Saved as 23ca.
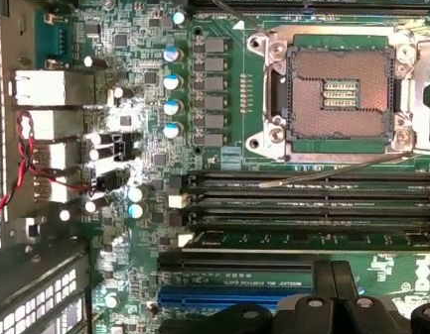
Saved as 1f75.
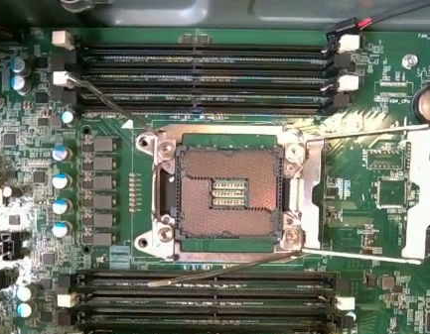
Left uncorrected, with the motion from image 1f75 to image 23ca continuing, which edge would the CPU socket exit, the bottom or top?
top
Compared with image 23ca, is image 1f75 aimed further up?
yes
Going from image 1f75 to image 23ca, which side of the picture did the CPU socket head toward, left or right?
right
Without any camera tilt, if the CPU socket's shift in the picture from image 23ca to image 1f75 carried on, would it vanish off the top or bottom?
bottom
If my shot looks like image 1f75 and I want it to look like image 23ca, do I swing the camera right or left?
left
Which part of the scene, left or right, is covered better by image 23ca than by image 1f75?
left
